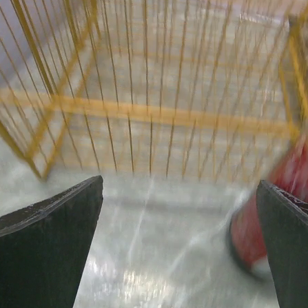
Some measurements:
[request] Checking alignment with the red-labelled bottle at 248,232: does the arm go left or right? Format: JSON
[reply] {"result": "right"}
